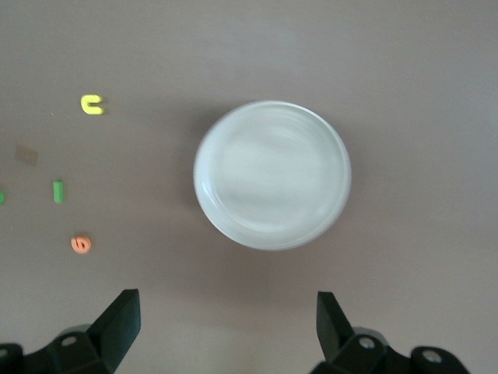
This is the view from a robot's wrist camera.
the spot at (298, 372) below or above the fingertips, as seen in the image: Below
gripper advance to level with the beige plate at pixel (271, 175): 9.8 inches
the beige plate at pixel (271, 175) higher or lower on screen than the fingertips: Higher
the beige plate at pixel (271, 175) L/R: Right
